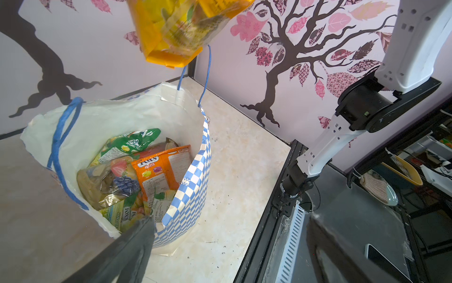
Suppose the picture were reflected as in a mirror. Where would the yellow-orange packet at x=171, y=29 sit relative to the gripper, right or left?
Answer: right
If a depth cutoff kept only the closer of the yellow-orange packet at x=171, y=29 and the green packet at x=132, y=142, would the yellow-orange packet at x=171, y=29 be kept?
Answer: yes
